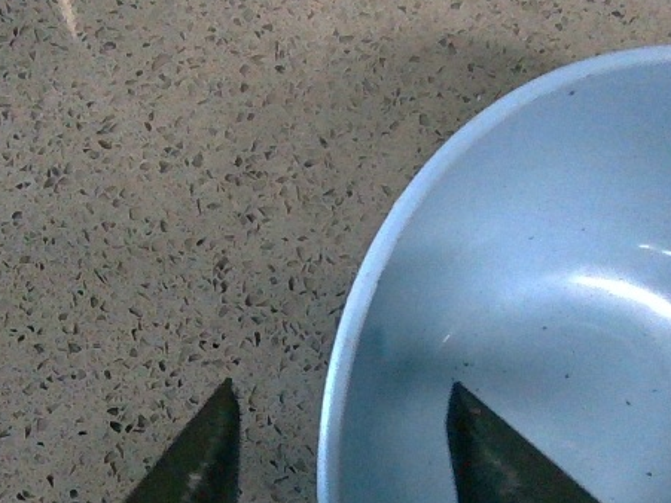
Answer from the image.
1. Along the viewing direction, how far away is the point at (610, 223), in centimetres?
Approx. 13.2cm.
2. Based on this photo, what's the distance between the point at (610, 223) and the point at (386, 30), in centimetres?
Approx. 7.5cm.
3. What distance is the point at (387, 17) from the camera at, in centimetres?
Approx. 16.2cm.
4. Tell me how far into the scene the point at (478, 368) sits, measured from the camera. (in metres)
Approx. 0.135m.
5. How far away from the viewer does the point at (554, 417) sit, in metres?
Approx. 0.136m.
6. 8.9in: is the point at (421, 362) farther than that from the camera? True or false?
False.
